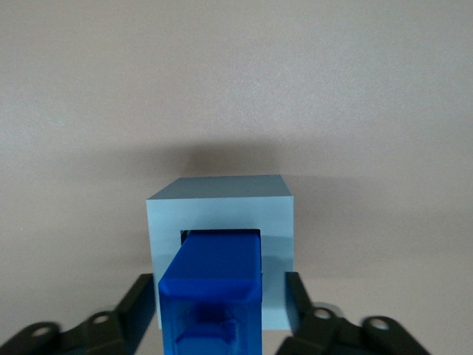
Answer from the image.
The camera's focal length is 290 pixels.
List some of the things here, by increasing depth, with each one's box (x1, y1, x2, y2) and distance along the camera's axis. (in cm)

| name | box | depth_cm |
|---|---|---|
| blue plastic block | [158, 230, 262, 355] | 12.1 |
| light blue box | [146, 175, 293, 330] | 17.0 |

